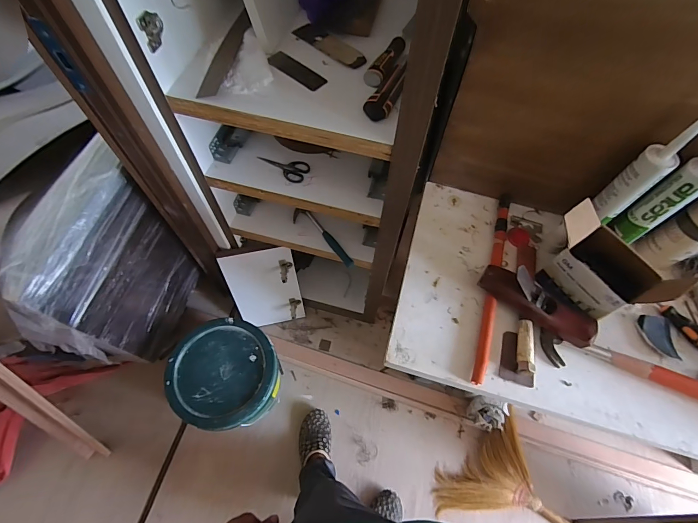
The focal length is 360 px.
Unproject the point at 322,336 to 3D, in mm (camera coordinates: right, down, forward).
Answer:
(-104, 293, 1397)

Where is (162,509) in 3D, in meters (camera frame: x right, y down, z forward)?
(-0.590, 0.783, 1.126)

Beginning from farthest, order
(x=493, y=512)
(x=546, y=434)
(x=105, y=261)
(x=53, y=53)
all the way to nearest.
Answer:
(x=546, y=434)
(x=493, y=512)
(x=105, y=261)
(x=53, y=53)

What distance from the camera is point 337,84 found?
26.41 inches

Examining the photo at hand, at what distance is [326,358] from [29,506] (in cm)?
104.0

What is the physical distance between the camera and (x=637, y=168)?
56.8 cm

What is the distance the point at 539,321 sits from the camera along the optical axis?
60.4 cm

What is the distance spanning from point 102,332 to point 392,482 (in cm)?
98.5

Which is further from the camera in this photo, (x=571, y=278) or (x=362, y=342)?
(x=362, y=342)

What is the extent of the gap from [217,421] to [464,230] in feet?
2.645

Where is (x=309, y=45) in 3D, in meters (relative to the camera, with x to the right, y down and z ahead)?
(-0.081, -0.443, 0.731)

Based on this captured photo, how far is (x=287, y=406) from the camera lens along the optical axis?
49.60 inches

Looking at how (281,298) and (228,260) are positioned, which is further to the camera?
(281,298)

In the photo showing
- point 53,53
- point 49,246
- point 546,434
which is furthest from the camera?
point 546,434

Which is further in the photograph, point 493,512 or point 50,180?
point 493,512

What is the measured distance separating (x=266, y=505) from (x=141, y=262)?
2.756 ft

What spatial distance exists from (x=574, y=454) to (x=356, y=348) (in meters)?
0.812

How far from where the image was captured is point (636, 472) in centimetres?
117.9

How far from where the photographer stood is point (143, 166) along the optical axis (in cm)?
78.2

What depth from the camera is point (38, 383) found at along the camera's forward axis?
1.201 m

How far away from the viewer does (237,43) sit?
68.7 centimetres

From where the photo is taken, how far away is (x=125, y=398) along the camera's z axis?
1341mm

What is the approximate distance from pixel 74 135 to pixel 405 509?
144.3cm
